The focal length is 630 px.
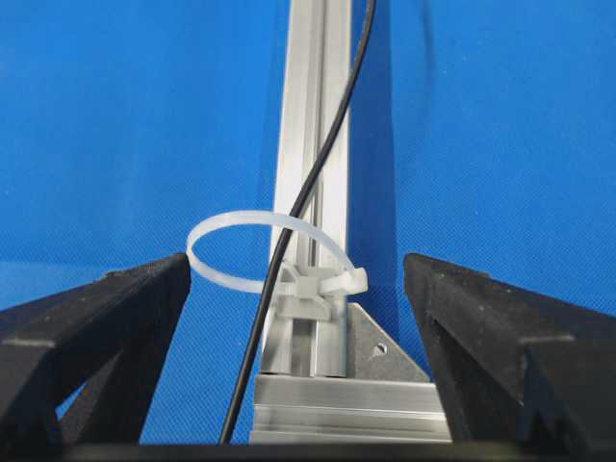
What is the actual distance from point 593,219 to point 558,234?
0.019 meters

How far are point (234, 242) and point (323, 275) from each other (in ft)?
0.191

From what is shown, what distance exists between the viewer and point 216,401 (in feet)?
0.774

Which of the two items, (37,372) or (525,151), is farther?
(525,151)

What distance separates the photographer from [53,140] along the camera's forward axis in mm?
297

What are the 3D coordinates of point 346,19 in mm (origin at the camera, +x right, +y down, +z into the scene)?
(21, -108, 305)

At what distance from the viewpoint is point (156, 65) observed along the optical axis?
1.059ft

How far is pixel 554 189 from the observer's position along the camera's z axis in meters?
0.288

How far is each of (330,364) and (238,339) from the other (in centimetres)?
4.9

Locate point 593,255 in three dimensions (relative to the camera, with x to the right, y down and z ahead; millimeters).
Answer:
(125, 7, 271)

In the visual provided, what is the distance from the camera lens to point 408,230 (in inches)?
10.84

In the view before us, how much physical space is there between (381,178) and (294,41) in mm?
78

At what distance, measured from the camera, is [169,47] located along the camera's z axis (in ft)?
1.080

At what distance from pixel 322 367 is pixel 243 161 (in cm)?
11.8

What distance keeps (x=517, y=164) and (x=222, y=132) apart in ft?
0.462

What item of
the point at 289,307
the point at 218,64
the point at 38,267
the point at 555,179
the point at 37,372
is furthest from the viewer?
the point at 218,64

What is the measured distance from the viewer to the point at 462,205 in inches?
11.13

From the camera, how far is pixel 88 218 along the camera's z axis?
0.905 ft

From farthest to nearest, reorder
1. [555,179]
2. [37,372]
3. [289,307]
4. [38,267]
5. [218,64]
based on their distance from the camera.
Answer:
[218,64]
[555,179]
[38,267]
[289,307]
[37,372]

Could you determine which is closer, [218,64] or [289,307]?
[289,307]

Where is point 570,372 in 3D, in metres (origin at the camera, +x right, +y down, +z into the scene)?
(0.034, 0.017, 0.079)

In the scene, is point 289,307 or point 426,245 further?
point 426,245

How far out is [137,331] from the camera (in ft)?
0.391
